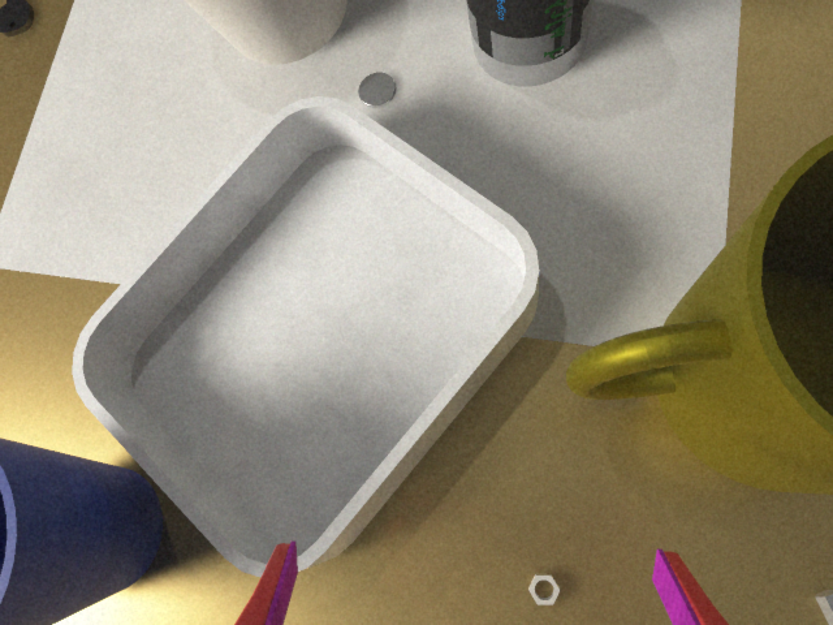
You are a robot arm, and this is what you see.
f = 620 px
(1) Which way, and how far, should the hand shift sideways to be centered on the coin @ (376, 90) (millimetres)?
Solution: 35 millimetres left, approximately.
(2) relative position of the nut @ (536, 597) wrt fingertips in gripper coords
Answer in millimetres.
Solution: It needs 30 millimetres right, 83 millimetres down and 79 millimetres forward.
(3) In the gripper frame, how far must I translate up or down so I'm aligned with the coin @ (376, 90) (millimetres)?
Solution: Just 90 millimetres up.
(4) What's the left-right and up-down distance between where the gripper is pointing and the mug @ (752, 379) (millimetres)?
Solution: Shift 65 millimetres right and 25 millimetres up.
(5) With 49 millimetres more along my pointing direction, would I still be short of the mug @ (752, 379)? True or false?
Solution: false
(6) Identify whether the end effector should move up or down in the wrist image to point at the point at (596, 255).
Solution: It has to go up to point at the point at (596, 255).
